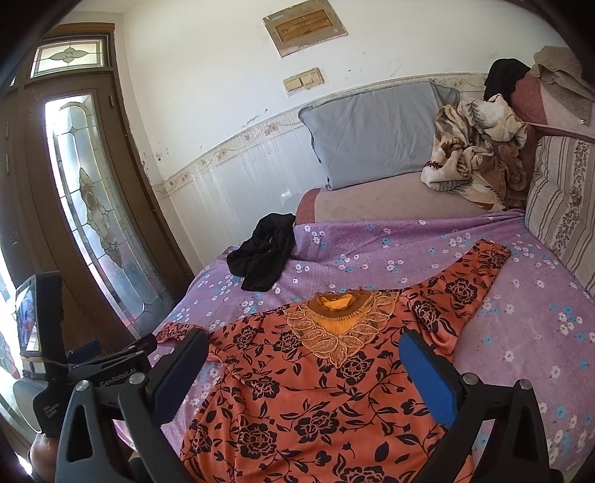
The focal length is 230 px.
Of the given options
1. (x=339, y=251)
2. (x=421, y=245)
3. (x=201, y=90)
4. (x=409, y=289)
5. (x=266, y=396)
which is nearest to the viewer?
(x=266, y=396)

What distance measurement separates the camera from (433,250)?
60.0 cm

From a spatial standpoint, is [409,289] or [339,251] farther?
[339,251]

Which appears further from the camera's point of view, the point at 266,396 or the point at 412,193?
the point at 412,193

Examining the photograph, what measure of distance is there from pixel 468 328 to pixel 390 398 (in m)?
0.206

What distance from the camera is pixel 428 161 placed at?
661 millimetres

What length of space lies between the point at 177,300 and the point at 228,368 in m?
0.996

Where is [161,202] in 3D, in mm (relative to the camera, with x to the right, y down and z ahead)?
(-871, -372, 1198)

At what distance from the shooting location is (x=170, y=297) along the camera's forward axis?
47.22 inches

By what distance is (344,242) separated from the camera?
2.497 feet

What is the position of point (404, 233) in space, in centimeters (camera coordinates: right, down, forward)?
(32.6, -8.9, 66.9)

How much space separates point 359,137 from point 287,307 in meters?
0.661

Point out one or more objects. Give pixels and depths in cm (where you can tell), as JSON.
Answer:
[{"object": "striped cushion", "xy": [565, 201]}, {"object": "grey pillow", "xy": [372, 134], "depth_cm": 73.1}, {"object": "purple flowered bedsheet", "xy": [521, 327]}, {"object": "brown floral blanket", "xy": [480, 149], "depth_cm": 52.9}, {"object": "crumpled black garment", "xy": [264, 256], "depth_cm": 80.6}]

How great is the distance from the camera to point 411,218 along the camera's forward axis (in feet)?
2.154

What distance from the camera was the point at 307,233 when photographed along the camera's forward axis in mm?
804

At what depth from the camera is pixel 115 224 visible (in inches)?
35.55

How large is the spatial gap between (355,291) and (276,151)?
2.506 ft

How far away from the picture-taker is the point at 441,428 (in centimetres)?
20.6
